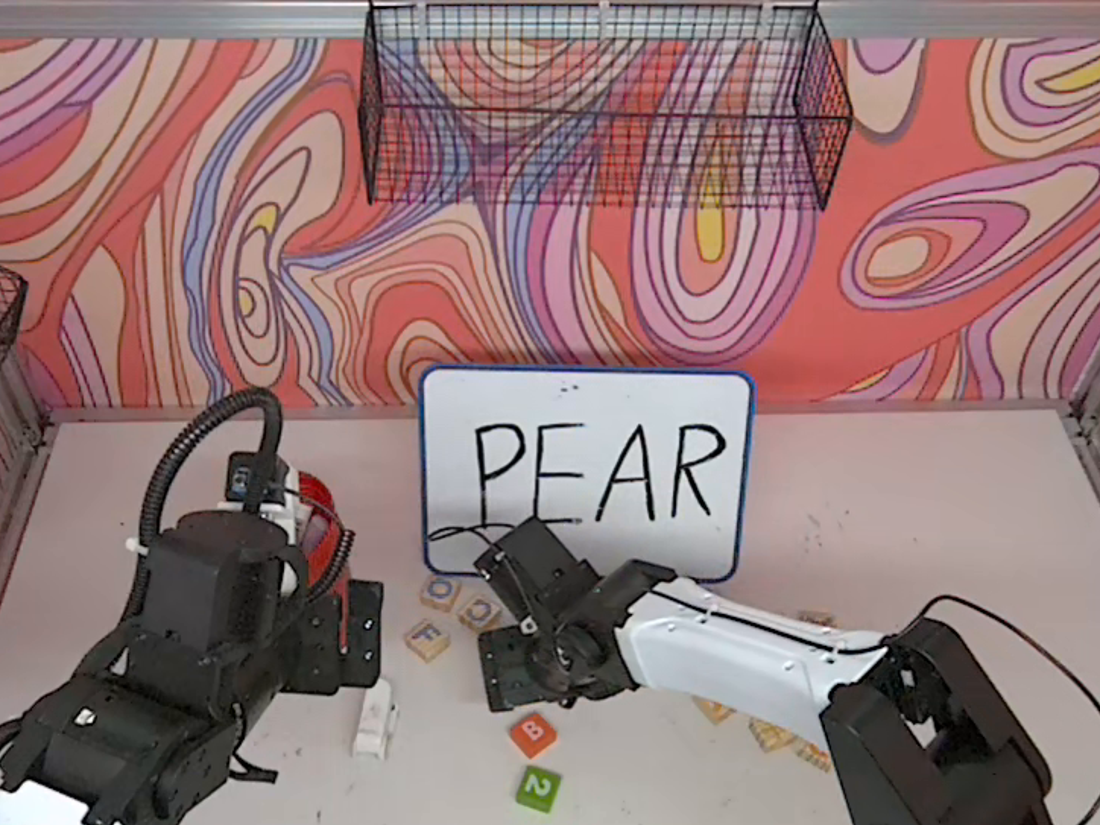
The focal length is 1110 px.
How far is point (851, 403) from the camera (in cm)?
126.5
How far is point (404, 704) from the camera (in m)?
0.999
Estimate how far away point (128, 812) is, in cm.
48.7
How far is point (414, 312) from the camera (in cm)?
116.5
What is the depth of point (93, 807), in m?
0.484
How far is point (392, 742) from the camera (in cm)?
96.6
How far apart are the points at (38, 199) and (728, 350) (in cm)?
71.3
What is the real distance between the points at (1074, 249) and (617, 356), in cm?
47.2
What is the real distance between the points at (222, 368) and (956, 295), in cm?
78.5
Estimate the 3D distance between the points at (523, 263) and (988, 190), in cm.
45.2
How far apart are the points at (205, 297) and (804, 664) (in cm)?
78.6
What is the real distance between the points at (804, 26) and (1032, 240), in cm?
37.7
